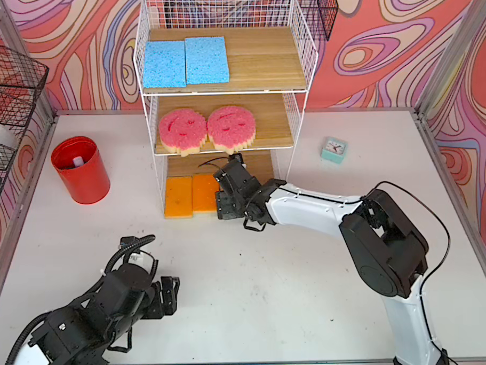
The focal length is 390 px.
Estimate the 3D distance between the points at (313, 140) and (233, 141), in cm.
45.2
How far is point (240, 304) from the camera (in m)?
0.86
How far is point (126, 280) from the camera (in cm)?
58.0
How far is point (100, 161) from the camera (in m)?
1.01
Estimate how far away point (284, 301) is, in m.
0.87
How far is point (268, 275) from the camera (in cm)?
90.1
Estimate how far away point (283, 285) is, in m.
0.89
